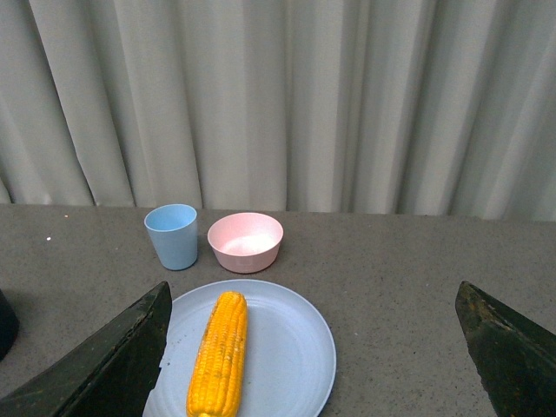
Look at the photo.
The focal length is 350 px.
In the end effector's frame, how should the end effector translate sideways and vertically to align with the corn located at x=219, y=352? 6.8 cm left, 22.8 cm down
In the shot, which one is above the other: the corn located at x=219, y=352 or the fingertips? the fingertips
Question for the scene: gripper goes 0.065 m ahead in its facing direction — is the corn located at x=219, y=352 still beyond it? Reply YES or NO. YES
